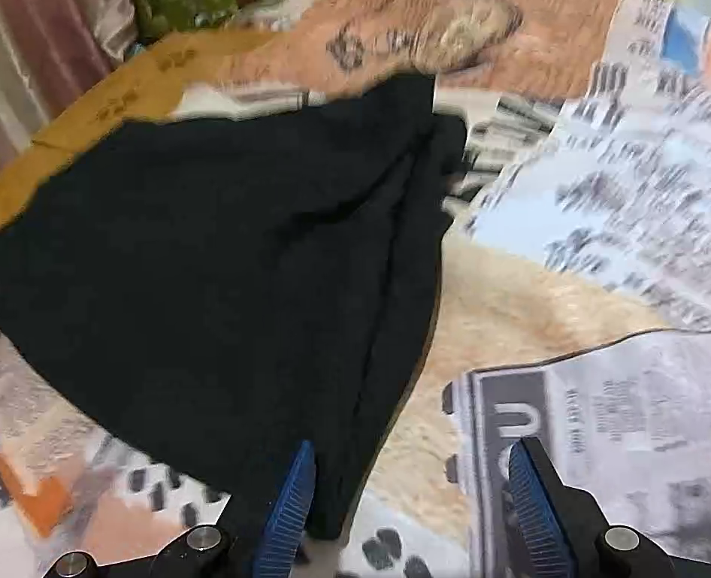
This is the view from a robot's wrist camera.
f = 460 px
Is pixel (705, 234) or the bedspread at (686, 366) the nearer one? Going with the bedspread at (686, 366).
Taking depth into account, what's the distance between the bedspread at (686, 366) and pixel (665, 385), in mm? Best guess: 12 millimeters.
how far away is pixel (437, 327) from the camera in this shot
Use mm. Its depth is about 159 millimeters.
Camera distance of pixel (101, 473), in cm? Roughly 14.3 centimeters.
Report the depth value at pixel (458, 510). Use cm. Pixel (458, 510) sits about 12.1 centimeters away.
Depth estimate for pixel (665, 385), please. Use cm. It's about 12.4 centimeters away.
